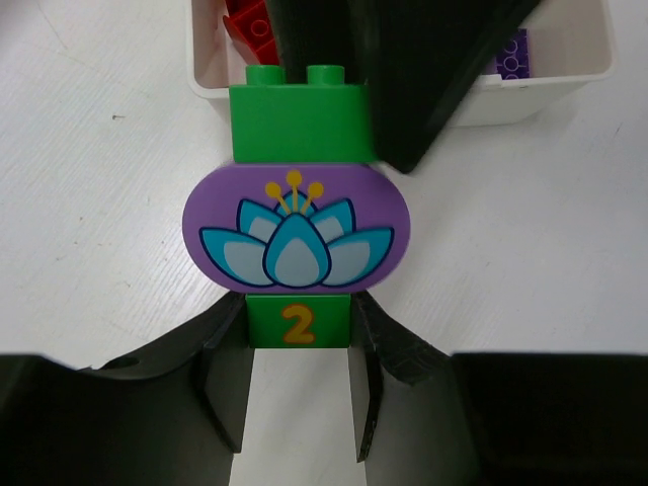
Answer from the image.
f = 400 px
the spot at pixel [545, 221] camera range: 34.5 cm
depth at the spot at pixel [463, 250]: 33.8 cm
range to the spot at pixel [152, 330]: 31.5 cm
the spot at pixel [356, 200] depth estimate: 10.9 cm
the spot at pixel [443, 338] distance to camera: 32.9 cm
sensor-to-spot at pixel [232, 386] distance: 10.3 cm
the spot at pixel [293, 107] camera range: 10.1 cm
